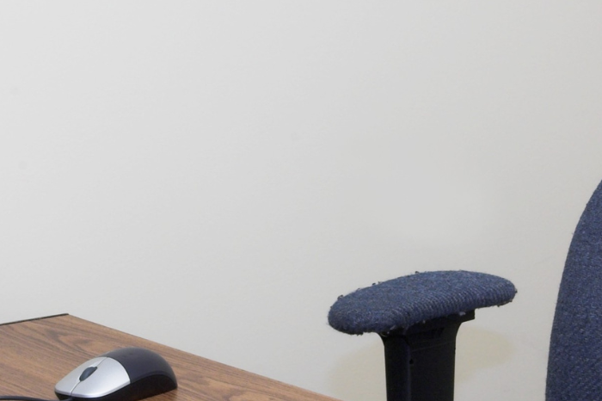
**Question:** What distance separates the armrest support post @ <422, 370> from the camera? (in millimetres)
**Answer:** 1396 millimetres.

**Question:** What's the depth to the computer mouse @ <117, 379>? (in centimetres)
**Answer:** 130.9 centimetres.

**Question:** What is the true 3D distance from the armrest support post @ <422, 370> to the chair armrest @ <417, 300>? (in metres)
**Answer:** Looks like 0.079 metres.

